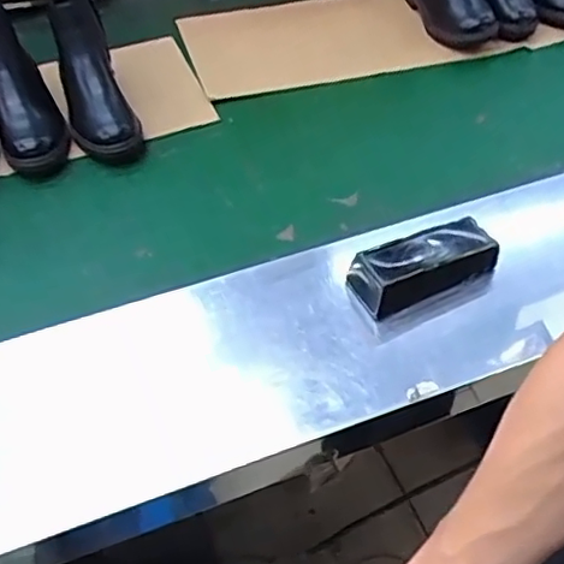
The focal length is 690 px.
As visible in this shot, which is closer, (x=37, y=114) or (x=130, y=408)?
(x=130, y=408)

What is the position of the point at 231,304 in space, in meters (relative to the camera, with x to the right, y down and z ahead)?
(-0.054, 0.025, 0.736)

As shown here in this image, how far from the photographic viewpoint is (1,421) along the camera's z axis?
2.136 ft

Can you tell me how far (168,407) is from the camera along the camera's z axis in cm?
65.5

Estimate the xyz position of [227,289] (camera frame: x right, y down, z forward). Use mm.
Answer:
(-59, 9, 750)

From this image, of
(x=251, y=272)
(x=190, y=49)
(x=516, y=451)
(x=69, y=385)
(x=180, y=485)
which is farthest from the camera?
(x=190, y=49)

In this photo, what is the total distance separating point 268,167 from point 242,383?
347 millimetres

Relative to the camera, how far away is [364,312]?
0.733 meters

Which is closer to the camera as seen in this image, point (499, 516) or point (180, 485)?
point (499, 516)

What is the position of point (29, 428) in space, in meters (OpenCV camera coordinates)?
(-0.240, 0.140, 0.648)

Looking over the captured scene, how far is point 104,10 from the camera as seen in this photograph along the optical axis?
3.735 feet

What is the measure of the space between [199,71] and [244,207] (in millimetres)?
381

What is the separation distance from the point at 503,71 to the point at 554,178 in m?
0.283

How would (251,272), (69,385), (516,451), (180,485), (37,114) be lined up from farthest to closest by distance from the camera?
(37,114) → (251,272) → (69,385) → (180,485) → (516,451)

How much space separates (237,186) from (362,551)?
2.482 ft

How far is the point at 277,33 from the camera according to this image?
46.24 inches

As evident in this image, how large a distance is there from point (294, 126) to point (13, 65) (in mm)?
366

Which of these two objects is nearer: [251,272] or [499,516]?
[499,516]

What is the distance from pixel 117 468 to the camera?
608mm

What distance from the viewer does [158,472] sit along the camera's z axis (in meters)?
0.601

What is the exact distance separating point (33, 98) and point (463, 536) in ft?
2.513

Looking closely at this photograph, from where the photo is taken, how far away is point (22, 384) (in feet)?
2.213

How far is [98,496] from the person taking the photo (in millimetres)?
587
